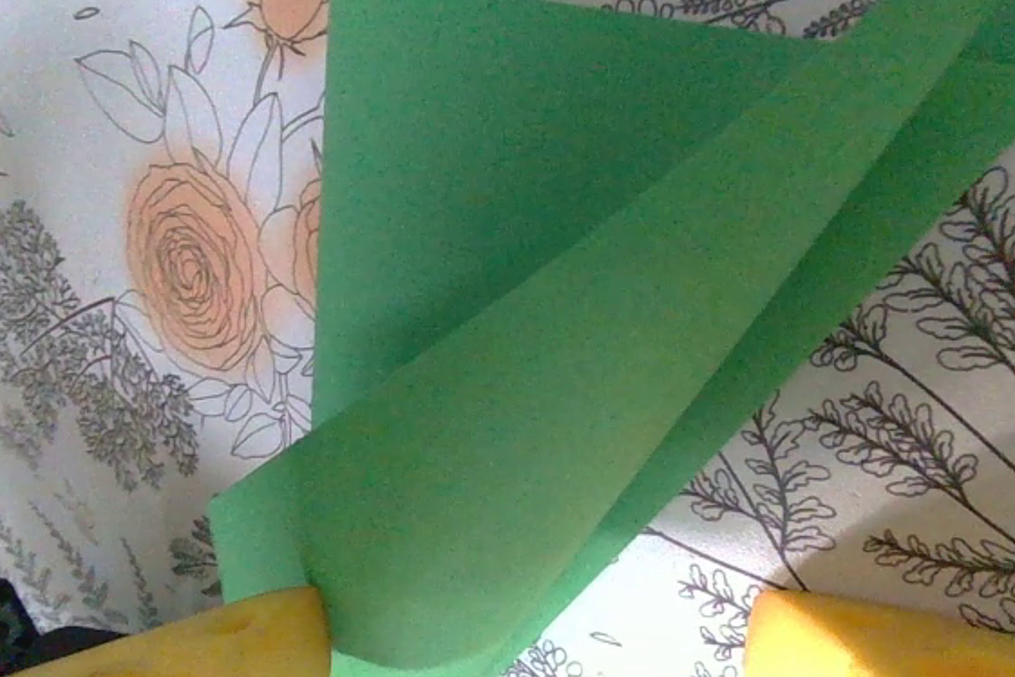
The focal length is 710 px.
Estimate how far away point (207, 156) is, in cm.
12.0
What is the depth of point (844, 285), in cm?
7.3
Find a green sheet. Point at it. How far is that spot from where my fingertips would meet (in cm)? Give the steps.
Where the fingertips would meet: pixel (549, 619), depth: about 9.3 cm
Green sheet: pixel (601, 219), depth: about 8.3 cm
Ahead = object depth - fingertip depth = 8.3 - 9.3 = -1.0 cm
Right of the fingertips: about 0.6 cm
Down from the fingertips: about -5.1 cm
Distance = sqrt(ahead^2 + right^2 + down^2) = sqrt((-1.0)^2 + 0.6^2 + (-5.1)^2) = 5.2 cm
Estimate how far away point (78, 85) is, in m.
0.132
